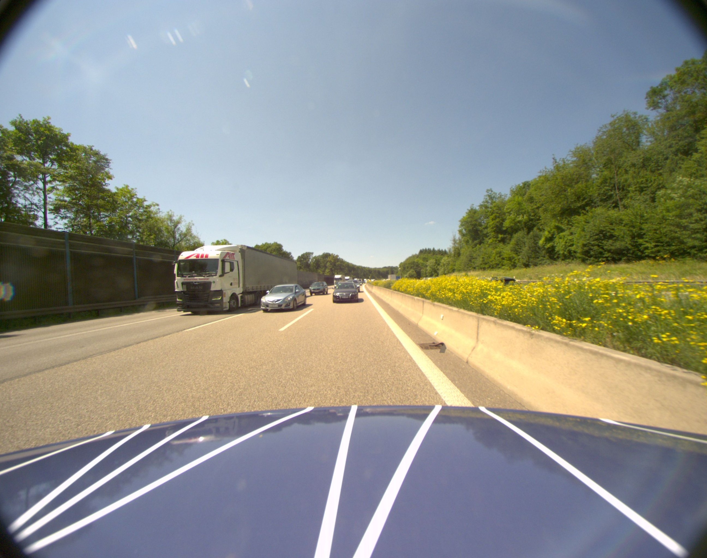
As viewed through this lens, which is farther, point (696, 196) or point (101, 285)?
point (696, 196)

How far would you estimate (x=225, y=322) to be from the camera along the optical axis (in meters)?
10.9

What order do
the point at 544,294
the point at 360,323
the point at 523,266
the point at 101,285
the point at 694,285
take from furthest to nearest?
the point at 523,266 → the point at 694,285 → the point at 101,285 → the point at 360,323 → the point at 544,294

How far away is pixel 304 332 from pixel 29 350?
303 inches

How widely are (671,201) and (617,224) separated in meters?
5.91

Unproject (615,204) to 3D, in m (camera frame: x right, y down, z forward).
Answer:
(36.32, -10.75, 34.58)

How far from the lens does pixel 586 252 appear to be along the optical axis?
30395mm

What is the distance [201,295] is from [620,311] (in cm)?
1499

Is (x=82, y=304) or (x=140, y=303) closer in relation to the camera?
(x=82, y=304)

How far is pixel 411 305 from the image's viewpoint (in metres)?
9.17

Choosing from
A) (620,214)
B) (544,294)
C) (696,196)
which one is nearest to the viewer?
(544,294)

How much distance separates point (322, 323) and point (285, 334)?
198cm

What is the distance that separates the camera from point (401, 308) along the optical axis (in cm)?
1105

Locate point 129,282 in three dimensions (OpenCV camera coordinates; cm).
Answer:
(-1549, 7, 1704)

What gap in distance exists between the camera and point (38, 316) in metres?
11.1

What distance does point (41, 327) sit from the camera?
11.0 meters

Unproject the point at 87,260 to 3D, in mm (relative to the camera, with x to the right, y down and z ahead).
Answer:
(-15620, -1270, 14520)

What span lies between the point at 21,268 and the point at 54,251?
1687 millimetres

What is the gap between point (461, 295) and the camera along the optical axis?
535 cm

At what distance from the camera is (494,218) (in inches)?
2148

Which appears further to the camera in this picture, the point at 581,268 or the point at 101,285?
the point at 581,268

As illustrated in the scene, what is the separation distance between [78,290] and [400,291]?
704 inches

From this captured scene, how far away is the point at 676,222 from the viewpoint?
71.0 feet
